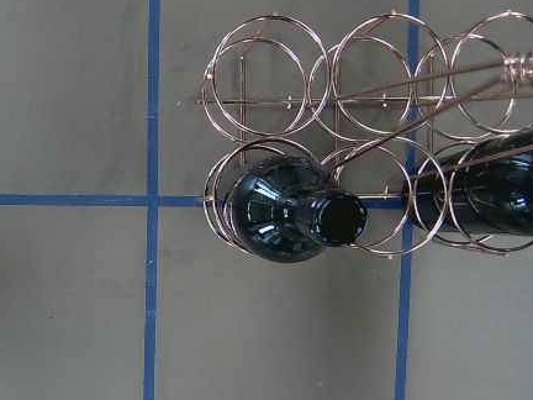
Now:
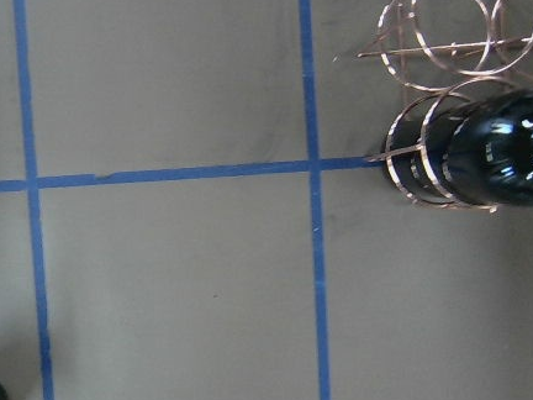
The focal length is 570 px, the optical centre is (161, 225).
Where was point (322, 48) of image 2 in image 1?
[167, 93]
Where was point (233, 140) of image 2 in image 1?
[78, 171]
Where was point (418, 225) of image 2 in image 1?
[247, 265]
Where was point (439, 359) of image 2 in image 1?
[259, 392]
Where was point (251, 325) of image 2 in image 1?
[83, 347]
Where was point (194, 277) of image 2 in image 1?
[33, 297]
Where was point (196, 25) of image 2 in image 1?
[50, 61]
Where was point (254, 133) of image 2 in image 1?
[98, 167]
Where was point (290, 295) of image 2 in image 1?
[122, 321]
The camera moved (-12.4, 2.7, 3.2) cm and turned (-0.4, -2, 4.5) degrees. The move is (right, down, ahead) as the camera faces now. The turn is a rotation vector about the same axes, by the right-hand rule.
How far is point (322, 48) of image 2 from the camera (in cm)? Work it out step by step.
Same point in image 1: (167, 93)
Lens distortion: small
Without the rotation = (167, 93) rotated by (0.4, 2, -4.5) degrees = (176, 88)
Parallax in x = 176 - 322 = -146 px
Pixels from centre = 176 - 161 = 15 px
Depth = (focal length · move right - pixels from centre · move ahead) / parallax = (570 · (-12.4) - 15 · 3.2) / (-146) = (-7068 - 48) / (-146) = -7116 / (-146) = 48.7 cm
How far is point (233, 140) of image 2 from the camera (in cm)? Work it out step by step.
Same point in image 1: (78, 171)
Lens distortion: small
Without the rotation = (78, 171) rotated by (0.4, 2, -4.5) degrees = (94, 173)
Parallax in x = 94 - 233 = -139 px
Pixels from centre = 94 - 161 = -67 px
Depth = (focal length · move right - pixels from centre · move ahead) / parallax = (570 · (-12.4) - (-67) · 3.2) / (-139) = (-7068 - (-214.4)) / (-139) = -6853.6 / (-139) = 49.3 cm
